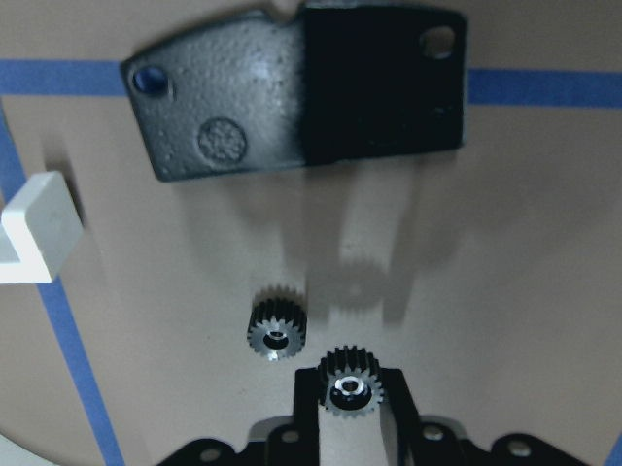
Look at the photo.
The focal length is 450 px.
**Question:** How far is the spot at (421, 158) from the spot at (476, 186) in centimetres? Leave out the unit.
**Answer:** 2.1

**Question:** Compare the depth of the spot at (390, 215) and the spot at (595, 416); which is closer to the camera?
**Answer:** spot at (390, 215)

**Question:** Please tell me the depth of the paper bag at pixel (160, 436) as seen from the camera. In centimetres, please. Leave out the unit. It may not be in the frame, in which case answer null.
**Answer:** null

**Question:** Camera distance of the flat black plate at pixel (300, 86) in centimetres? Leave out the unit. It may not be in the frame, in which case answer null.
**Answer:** 11.8

